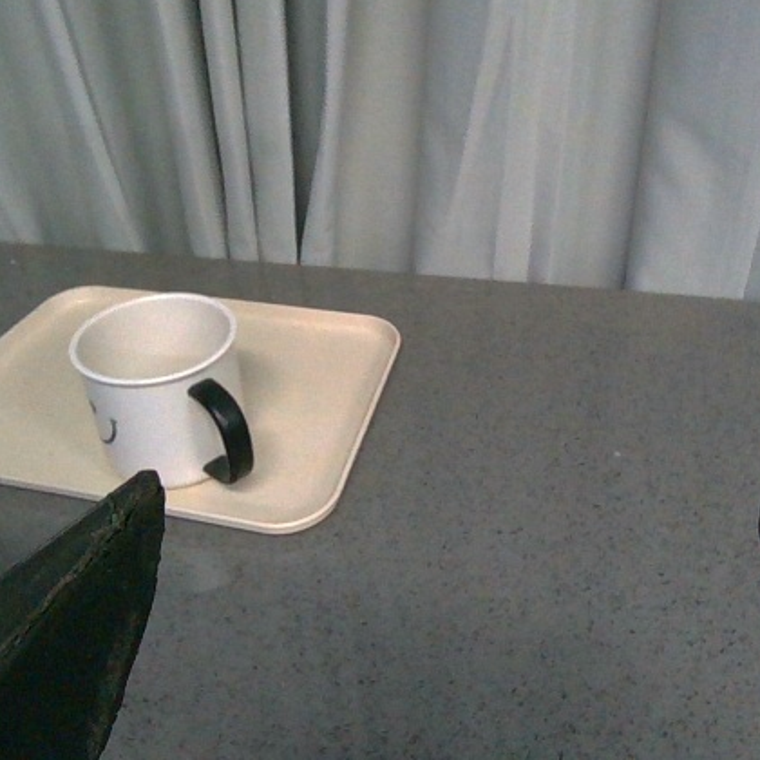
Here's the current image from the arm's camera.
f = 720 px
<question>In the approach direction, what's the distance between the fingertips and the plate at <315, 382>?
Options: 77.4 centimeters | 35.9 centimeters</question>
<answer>35.9 centimeters</answer>
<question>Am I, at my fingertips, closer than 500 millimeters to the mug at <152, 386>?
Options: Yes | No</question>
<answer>Yes</answer>
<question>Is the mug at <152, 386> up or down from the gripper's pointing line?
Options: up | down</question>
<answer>down</answer>
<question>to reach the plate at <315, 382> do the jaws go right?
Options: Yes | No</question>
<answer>No</answer>
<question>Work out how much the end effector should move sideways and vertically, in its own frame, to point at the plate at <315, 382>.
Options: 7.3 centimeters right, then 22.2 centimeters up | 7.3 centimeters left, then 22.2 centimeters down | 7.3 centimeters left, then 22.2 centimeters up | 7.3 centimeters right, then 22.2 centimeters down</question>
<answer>7.3 centimeters left, then 22.2 centimeters down</answer>
